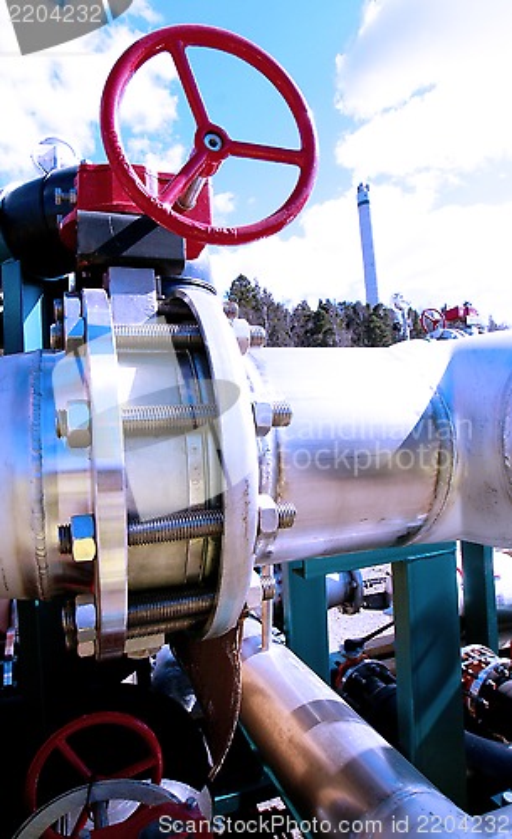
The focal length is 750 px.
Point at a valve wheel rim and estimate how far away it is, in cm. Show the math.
Pixel: (205, 131)
Edge pixels: (136, 42), (281, 229)
Size in the image = √((281 - 136)² + (229 - 42)²) = 237 px
Actual size ≈ 30.6 cm
Distance = focal length · actual size / size in the image = 750 · 30.6 / 237 = 96.8 cm
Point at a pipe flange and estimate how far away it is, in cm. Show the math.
Pixel: (106, 477)
Edge pixels: (99, 289), (116, 655)
Size in the image = √((116 - 99)² + (655 - 289)²) = 366 px
Actual size ≈ 33.8 cm
Distance = focal length · actual size / size in the image = 750 · 33.8 / 366 = 69.3 cm
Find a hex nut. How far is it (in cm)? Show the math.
Pixel: (83, 537)
Edge pixels: (81, 515), (83, 561)
Size in the image = √((83 - 81)² + (561 - 515)²) = 46 px
Actual size ≈ 4.1 cm
Distance = focal length · actual size / size in the image = 750 · 4.1 / 46 = 66.8 cm
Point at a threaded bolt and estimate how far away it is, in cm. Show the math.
Pixel: (161, 529)
Edge pixels: (59, 541), (222, 521)
Size in the image = √((222 - 59)² + (541 - 521)²) = 164 px
Actual size ≈ 15.9 cm
Distance = focal length · actual size / size in the image = 750 · 15.9 / 164 = 72.7 cm
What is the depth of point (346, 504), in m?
0.892
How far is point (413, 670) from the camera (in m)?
1.493
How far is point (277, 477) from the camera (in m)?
0.859
